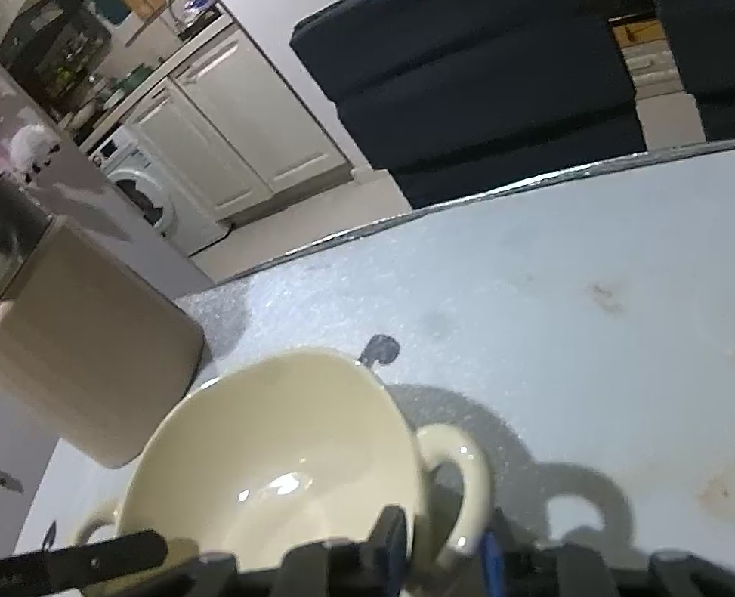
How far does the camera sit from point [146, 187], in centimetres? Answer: 255.6 cm
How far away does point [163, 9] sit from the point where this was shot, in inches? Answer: 84.1 in
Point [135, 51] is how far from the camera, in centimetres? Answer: 257.2 cm
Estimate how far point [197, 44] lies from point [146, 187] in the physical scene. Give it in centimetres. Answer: 85.3 cm
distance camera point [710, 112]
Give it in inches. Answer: 21.2 in
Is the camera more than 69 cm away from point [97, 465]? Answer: no
